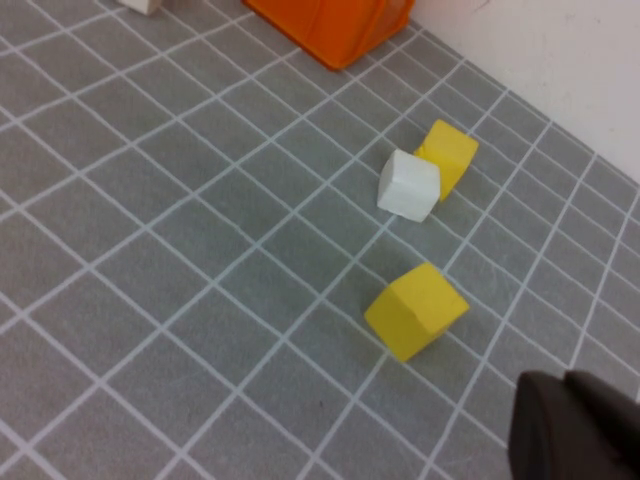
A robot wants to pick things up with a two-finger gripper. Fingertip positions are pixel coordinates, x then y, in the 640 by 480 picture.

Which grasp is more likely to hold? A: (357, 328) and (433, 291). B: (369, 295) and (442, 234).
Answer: A

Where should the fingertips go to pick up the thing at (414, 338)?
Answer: [[393, 277], [447, 355]]

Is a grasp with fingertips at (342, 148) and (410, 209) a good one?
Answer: No

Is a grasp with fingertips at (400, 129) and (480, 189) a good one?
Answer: Yes

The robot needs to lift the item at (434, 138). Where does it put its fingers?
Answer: [[382, 152], [454, 207]]

